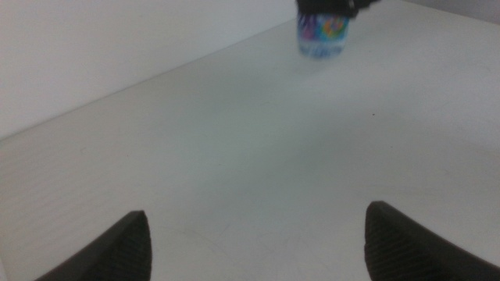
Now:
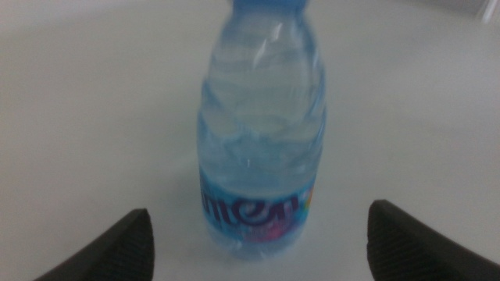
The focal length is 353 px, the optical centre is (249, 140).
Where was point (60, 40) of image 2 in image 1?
[208, 70]
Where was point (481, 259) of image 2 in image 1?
on the gripper
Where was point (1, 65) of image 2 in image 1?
[176, 93]
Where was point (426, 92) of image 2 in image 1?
[498, 109]
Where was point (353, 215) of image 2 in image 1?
[415, 206]
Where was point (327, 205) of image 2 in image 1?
[398, 199]
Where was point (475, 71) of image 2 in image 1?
out of view
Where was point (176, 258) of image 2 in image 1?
[300, 225]
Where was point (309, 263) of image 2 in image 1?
hidden
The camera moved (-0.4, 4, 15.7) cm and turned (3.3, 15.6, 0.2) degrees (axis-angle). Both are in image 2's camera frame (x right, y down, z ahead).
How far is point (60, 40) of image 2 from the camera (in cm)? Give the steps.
Same point in image 1: (208, 70)
Lens distortion: small
Without the rotation = (208, 70) rotated by (-3.3, -15.6, -0.2) degrees = (105, 87)
Parallax in y = 87 - 40 = 47 px
Pixels from centre = 87 - 140 = -53 px
Depth = (focal length × move down - pixels from centre × move ahead) / parallax = (353 × 4 - (-53) × 15.7) / 47 = (1412 - (-832.1)) / 47 = 2244.1 / 47 = 47.7 cm
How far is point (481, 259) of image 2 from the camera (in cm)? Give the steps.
Same point in image 1: it moves with the camera, so can't triangulate
Depth ≈ 8.0 cm
